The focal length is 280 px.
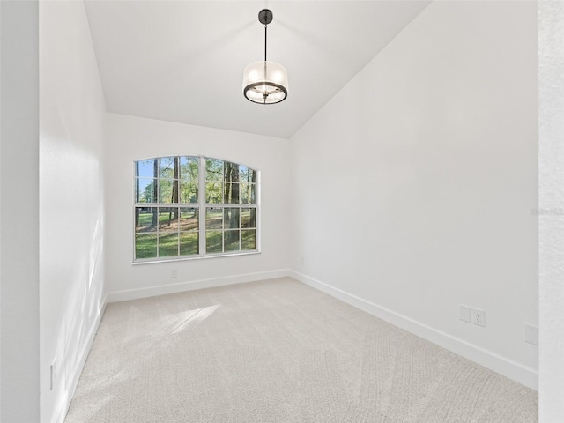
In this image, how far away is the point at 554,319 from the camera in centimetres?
34

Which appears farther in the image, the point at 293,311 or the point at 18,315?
the point at 293,311

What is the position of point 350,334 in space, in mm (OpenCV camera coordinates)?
(653, 1176, 2633)

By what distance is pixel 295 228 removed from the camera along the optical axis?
4.64 metres

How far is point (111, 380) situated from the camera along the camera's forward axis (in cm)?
195

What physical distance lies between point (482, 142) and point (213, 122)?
328 cm

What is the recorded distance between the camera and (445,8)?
2381mm

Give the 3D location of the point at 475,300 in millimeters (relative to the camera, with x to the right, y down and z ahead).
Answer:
(1554, 719, 2211)

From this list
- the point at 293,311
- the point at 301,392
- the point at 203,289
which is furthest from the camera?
the point at 203,289

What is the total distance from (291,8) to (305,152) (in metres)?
2.12

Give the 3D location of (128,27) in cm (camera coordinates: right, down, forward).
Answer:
(-139, -166, 249)

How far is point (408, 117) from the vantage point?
2717mm

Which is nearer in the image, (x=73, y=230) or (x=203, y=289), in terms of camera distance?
(x=73, y=230)

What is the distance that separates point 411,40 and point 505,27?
829 mm

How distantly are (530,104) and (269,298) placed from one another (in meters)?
3.19

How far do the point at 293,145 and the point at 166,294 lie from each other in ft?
9.98

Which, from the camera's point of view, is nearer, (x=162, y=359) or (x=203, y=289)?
(x=162, y=359)

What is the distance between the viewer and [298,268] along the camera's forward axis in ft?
15.0

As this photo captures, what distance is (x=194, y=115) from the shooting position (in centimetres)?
382

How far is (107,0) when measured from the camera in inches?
88.9

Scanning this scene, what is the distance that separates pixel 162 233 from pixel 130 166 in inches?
40.4

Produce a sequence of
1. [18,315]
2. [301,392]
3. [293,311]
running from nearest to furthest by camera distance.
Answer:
[18,315], [301,392], [293,311]

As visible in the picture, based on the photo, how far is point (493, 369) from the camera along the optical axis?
207 centimetres
